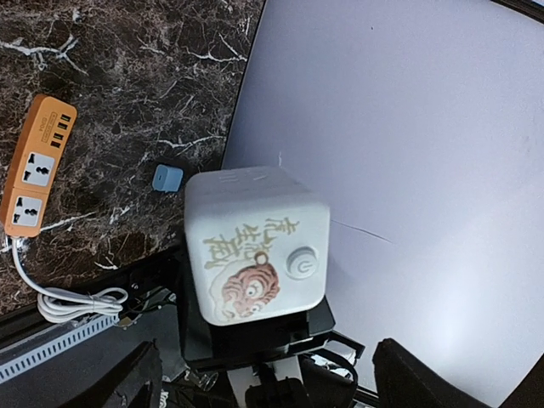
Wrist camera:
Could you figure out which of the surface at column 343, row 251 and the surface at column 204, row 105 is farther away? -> the surface at column 343, row 251
